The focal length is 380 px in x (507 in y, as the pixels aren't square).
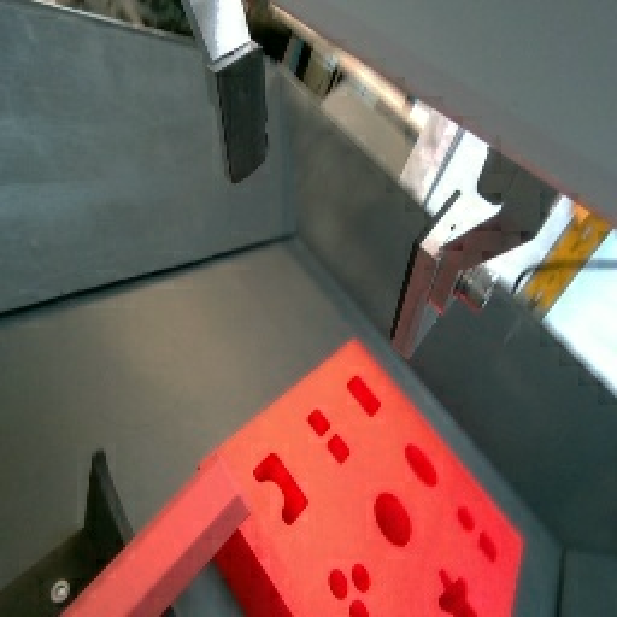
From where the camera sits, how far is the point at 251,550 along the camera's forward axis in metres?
0.25

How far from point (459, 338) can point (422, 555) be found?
0.855 feet

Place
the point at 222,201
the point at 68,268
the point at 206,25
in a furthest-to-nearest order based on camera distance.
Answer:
the point at 222,201 → the point at 68,268 → the point at 206,25

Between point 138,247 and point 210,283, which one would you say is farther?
point 210,283

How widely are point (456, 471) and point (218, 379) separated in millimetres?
256

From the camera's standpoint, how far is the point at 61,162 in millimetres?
359

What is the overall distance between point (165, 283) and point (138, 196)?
0.08 meters

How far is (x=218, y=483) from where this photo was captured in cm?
19.8

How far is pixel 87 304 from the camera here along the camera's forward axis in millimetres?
369

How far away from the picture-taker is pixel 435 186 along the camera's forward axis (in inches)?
22.10

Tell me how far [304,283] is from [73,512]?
365 mm

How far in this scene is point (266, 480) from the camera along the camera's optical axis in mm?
312

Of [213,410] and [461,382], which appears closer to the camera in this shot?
[213,410]

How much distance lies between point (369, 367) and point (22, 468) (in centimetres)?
31.9

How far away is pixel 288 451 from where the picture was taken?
310 mm

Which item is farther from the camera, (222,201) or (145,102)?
(222,201)

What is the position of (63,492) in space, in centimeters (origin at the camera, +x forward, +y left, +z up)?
(26.8, 17.1, -10.0)

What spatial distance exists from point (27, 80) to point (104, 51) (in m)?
0.08

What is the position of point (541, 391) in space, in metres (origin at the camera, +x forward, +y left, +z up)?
(0.465, -0.299, -0.078)

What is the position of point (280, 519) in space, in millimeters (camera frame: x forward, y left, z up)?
(273, 15, -115)

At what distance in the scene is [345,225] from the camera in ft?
1.90

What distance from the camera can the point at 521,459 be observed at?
48.0 cm

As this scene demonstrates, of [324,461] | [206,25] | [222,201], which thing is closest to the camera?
[206,25]
